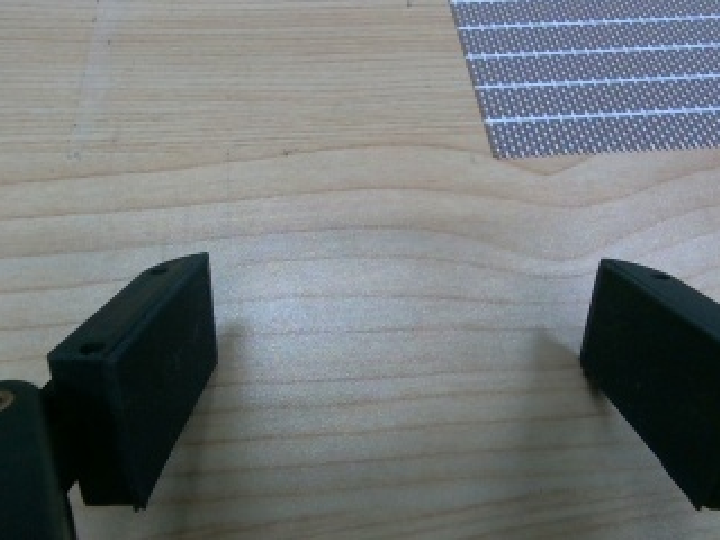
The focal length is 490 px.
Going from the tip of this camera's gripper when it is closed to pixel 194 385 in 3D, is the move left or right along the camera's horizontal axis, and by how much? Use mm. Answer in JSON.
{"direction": "left", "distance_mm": 37}

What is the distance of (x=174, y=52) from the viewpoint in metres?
0.15

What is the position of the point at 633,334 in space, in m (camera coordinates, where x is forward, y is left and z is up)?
(0.079, -0.044, -0.010)

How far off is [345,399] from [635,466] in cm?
6.0

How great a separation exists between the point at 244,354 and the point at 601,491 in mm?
78

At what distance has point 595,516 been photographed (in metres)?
0.09

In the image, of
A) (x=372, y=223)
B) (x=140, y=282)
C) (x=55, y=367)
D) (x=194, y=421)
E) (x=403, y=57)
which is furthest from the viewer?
(x=403, y=57)

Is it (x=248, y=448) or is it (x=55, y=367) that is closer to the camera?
(x=55, y=367)

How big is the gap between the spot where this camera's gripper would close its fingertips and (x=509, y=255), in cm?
3.0

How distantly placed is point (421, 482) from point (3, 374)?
0.302 feet

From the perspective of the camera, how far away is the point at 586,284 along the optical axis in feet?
0.38

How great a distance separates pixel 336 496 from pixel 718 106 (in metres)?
0.15

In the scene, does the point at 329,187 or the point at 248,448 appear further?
the point at 329,187

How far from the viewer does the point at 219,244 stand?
11.9 centimetres

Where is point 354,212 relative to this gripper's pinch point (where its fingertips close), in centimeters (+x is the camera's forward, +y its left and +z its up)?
(0.9, 1.0, 2.2)

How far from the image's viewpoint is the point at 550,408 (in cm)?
10.2

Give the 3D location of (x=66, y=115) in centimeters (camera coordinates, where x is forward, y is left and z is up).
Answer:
(13.6, 8.3, 4.4)

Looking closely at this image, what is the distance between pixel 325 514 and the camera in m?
0.09

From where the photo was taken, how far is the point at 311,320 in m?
0.11

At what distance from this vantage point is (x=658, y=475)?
0.318 feet

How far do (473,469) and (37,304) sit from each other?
10.3cm

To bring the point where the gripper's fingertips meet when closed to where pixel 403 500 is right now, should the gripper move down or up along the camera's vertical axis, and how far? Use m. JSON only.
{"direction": "down", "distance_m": 0.037}

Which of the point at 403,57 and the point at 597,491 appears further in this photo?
the point at 403,57

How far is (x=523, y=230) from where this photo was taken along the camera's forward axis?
12.1 centimetres

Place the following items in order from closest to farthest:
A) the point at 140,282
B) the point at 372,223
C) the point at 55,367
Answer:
the point at 55,367 → the point at 140,282 → the point at 372,223

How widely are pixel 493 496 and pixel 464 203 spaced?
0.222ft

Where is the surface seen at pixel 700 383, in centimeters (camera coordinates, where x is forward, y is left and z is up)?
(6.5, -4.6, -1.5)
